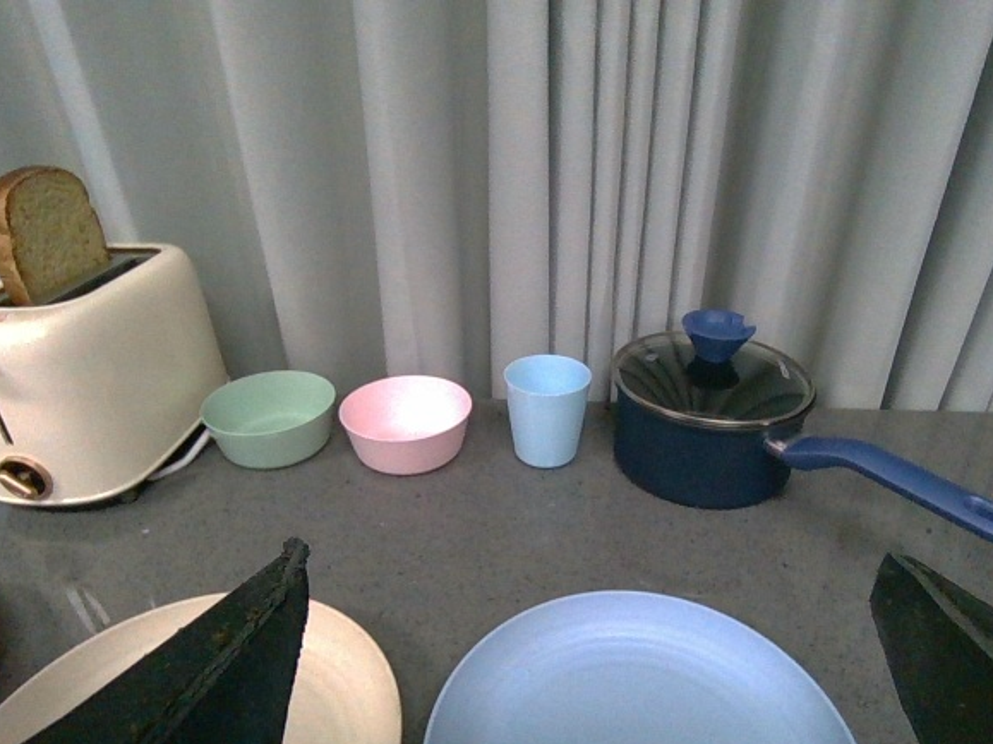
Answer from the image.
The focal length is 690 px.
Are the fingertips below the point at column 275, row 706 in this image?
No
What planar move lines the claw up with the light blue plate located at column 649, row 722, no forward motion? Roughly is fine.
Right by 0.06 m; down by 0.27 m
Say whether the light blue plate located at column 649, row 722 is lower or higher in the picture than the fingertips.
Lower
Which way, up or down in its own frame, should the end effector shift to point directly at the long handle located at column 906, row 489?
Down
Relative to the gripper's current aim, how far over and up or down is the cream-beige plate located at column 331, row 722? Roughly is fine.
Left by 0.12 m; down by 0.26 m
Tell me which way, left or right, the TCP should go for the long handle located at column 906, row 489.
Right
